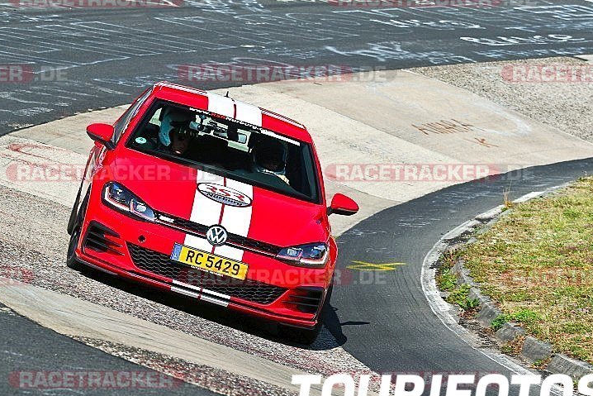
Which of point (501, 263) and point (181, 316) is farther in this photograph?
point (501, 263)

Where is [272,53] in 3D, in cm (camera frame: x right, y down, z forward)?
(-56, -347, 5049)

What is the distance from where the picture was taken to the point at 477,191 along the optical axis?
36.0 meters

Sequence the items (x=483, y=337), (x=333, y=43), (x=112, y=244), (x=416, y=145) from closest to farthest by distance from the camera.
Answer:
1. (x=112, y=244)
2. (x=483, y=337)
3. (x=416, y=145)
4. (x=333, y=43)

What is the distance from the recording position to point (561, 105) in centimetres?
5151

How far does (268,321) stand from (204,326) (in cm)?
51

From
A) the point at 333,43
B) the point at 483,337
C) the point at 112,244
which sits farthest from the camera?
the point at 333,43

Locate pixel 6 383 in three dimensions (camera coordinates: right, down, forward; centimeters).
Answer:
(-158, 101, 1148)

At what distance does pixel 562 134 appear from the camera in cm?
4713

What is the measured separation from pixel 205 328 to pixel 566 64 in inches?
1704

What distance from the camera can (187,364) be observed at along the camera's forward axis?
13.6 meters

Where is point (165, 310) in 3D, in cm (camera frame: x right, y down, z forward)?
(-101, 86, 1620)

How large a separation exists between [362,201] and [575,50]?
30742 mm

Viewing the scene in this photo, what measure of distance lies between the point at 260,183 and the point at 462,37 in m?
45.2

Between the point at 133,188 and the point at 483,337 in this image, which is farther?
the point at 483,337

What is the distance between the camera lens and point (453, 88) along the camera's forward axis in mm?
49770

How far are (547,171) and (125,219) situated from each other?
2519cm

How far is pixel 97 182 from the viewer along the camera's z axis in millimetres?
16647

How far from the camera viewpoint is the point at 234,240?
15.7 metres

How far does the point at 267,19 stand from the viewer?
193 ft

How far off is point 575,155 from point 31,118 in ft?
50.0

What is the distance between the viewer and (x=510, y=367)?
17905 millimetres

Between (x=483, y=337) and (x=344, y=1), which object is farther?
(x=344, y=1)
